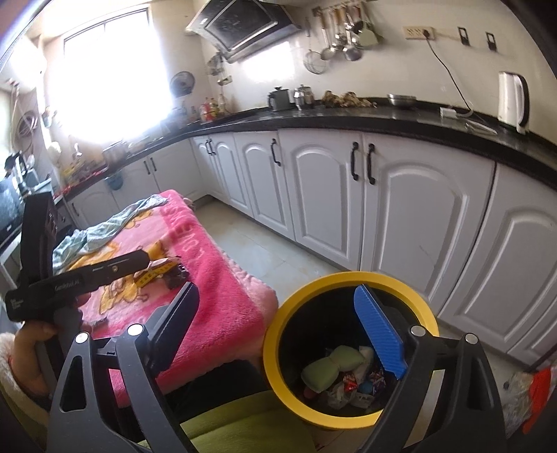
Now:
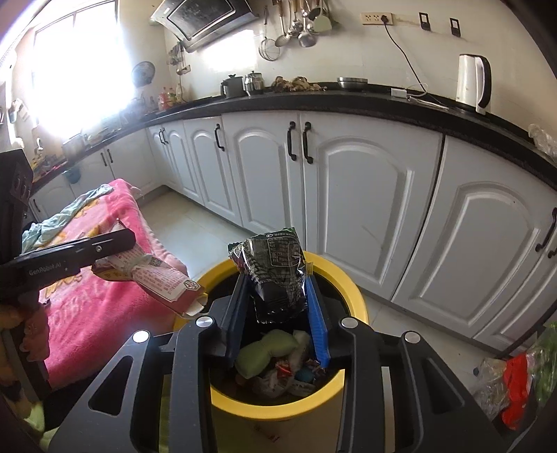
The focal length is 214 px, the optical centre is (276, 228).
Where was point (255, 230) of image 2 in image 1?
[309, 245]
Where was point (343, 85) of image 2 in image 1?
[394, 103]
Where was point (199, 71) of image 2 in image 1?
[242, 82]
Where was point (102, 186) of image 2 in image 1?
[152, 196]
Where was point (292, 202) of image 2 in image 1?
[350, 220]
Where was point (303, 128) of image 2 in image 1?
[366, 149]
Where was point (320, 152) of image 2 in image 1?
[382, 174]
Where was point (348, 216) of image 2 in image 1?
[406, 235]
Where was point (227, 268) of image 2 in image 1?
[312, 291]
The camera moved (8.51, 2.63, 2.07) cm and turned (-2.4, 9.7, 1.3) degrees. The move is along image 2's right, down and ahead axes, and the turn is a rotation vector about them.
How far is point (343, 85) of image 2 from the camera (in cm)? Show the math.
Match in image 1: (394, 103)
Lens distortion: too large to triangulate
Depth by eye ≈ 74.4 cm
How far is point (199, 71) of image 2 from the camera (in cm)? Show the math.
Match in image 1: (242, 82)
Lens distortion: too large to triangulate
Depth by eye ≈ 146.8 cm
